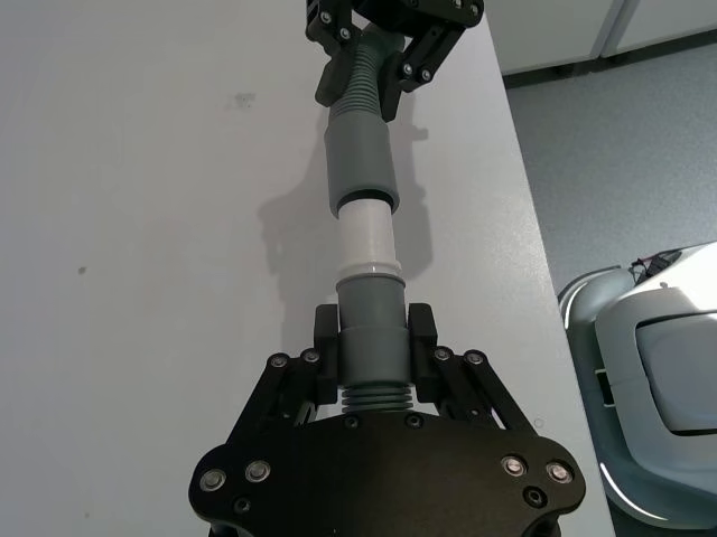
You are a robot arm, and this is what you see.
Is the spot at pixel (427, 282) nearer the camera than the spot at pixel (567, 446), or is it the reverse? spot at pixel (567, 446)
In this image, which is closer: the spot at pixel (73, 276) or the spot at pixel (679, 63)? spot at pixel (73, 276)
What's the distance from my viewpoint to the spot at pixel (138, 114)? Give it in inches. 13
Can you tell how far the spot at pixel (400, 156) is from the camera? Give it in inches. 12
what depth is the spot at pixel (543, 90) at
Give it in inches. 48
